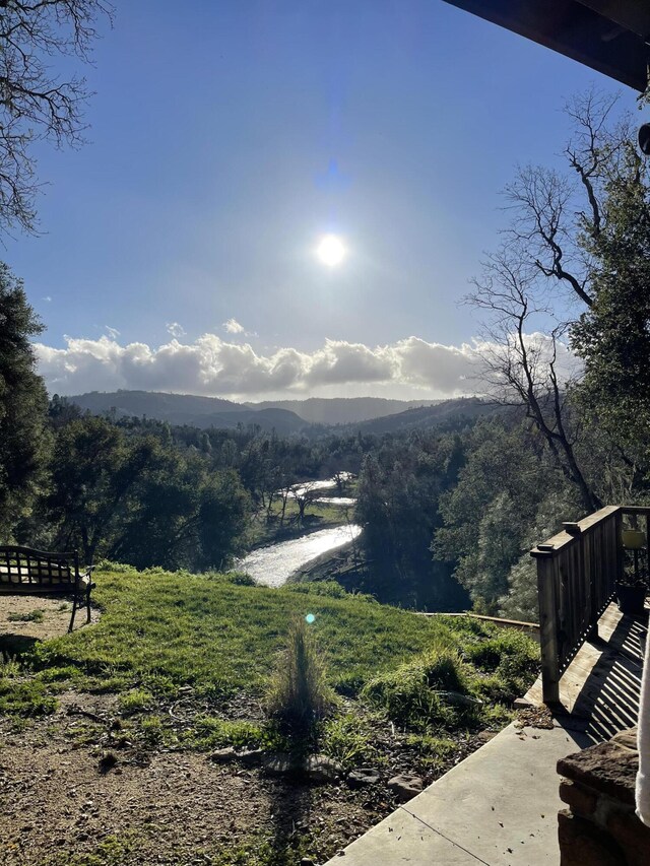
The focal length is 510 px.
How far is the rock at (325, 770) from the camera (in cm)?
307.2
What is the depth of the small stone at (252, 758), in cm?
329.1
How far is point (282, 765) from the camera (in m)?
3.156
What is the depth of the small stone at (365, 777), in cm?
302.6
